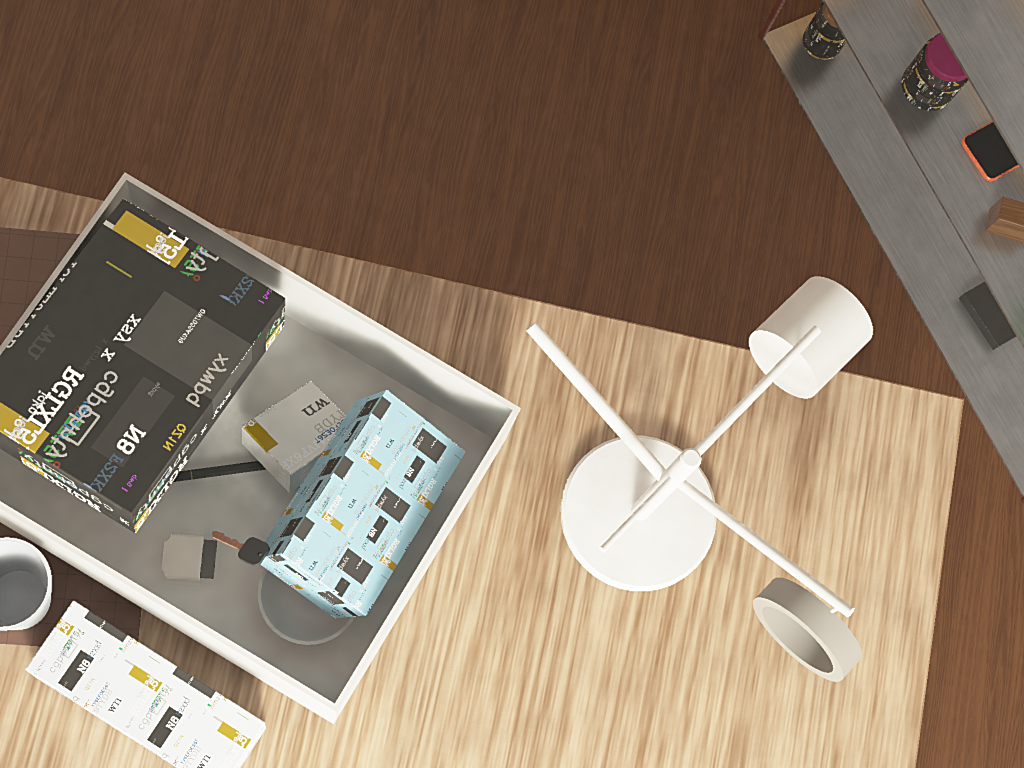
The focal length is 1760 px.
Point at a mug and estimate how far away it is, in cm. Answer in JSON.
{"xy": [825, 349], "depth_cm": 152.2}
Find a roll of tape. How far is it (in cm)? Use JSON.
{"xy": [813, 620], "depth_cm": 141.6}
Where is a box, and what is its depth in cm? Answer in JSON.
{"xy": [361, 505], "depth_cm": 148.6}
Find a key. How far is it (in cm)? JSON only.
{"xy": [247, 549], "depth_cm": 147.9}
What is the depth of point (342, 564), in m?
1.47
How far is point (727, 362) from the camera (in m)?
1.68
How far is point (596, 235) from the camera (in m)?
2.68
